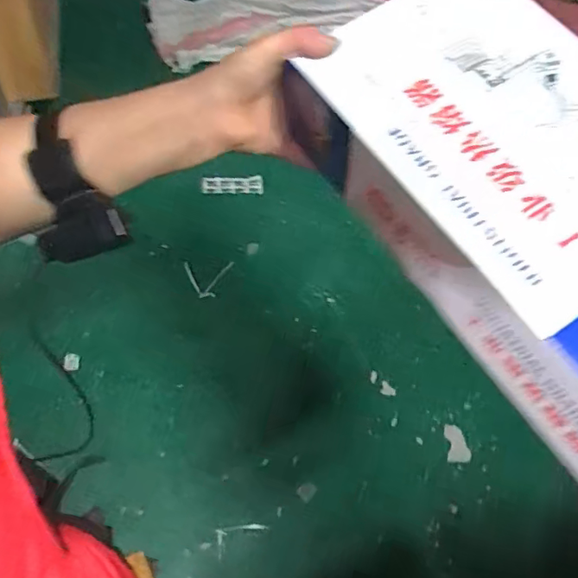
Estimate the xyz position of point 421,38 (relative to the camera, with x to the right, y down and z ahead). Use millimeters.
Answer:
(94, -178, 374)

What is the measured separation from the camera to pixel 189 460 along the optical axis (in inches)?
43.86

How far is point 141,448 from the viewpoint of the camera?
109.9 centimetres

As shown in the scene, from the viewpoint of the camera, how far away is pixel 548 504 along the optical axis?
1159 millimetres

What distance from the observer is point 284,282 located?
4.576ft

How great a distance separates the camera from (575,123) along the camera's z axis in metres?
0.348

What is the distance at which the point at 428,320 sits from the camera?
130.7cm

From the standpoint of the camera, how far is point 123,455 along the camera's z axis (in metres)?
1.079

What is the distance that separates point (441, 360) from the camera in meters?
1.275

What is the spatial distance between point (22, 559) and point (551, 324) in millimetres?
295

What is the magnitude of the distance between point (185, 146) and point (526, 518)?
43.88 inches

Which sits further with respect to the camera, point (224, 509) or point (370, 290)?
point (370, 290)

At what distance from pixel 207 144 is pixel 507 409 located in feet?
3.481

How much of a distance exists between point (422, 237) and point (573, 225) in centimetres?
8.9

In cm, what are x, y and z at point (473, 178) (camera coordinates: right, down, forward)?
(11.6, -7.0, 33.2)

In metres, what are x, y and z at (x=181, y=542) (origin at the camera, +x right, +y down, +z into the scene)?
(-0.200, 0.473, 0.991)

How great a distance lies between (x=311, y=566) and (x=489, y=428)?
0.494 m

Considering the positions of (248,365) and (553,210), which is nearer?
(553,210)

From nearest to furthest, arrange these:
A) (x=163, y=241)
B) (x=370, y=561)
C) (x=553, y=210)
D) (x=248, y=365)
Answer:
(x=553, y=210), (x=370, y=561), (x=248, y=365), (x=163, y=241)

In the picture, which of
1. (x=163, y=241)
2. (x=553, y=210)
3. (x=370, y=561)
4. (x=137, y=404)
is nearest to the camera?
(x=553, y=210)

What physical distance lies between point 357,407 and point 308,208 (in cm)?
57.5

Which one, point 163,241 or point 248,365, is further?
point 163,241

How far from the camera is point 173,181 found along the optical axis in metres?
1.536
